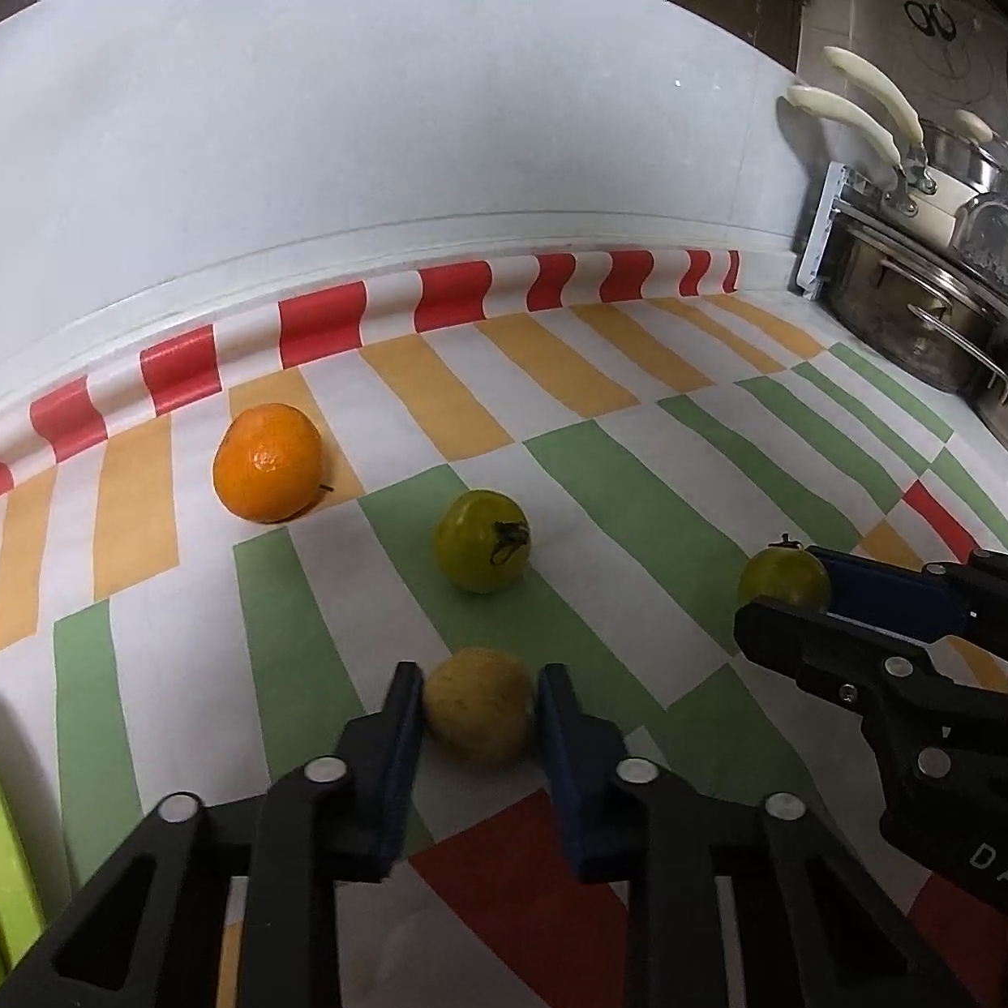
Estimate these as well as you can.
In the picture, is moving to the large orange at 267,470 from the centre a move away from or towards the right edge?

Away from

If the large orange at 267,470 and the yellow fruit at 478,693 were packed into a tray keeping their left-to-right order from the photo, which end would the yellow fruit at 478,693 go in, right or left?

Right

